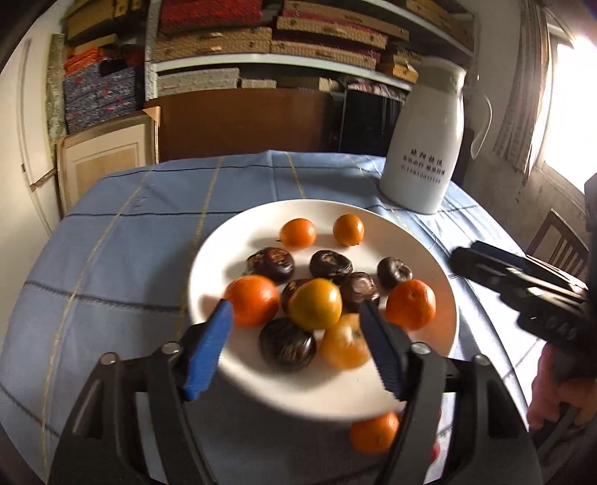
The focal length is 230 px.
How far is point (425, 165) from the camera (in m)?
0.33
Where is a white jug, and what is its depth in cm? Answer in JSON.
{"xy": [424, 149], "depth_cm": 32.0}
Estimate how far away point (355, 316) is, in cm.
16.0
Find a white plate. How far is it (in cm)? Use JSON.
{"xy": [231, 239], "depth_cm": 23.5}
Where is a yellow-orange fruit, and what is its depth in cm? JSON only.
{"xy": [315, 304], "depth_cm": 14.5}
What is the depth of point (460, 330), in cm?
19.5
